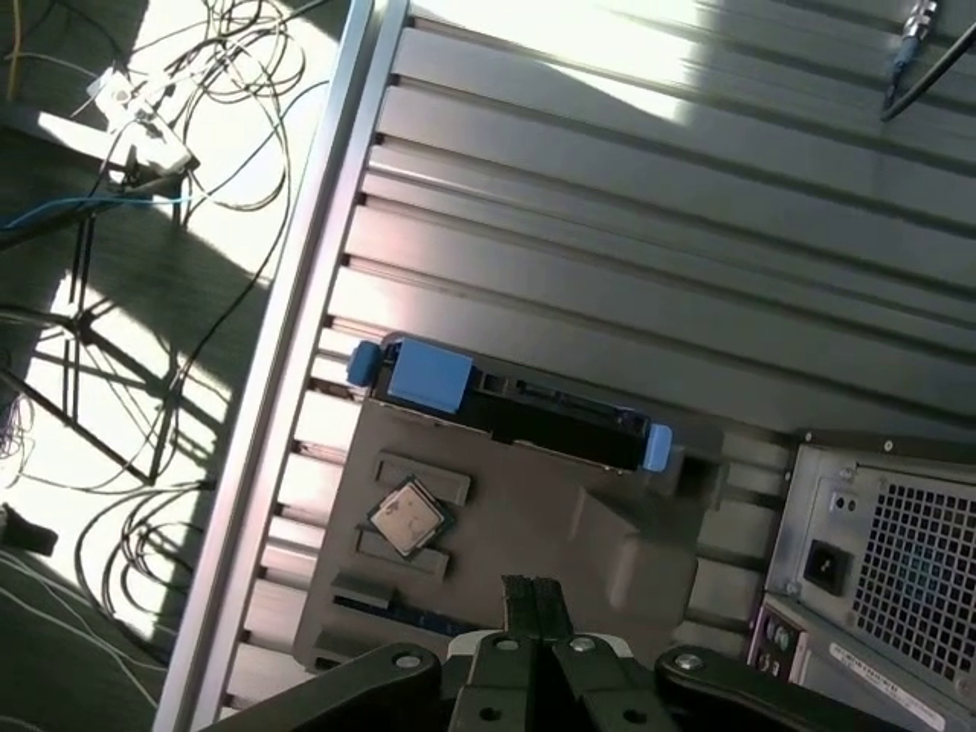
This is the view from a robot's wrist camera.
> What's the depth to the square silver processor chip at (407, 517)? I need it in centimeters. No need to be exact.
roughly 35 centimeters
> How wide must the gripper open to fit around the square silver processor chip at (407, 517)? I need it in centimeters. No need to be exact.
roughly 4 centimeters
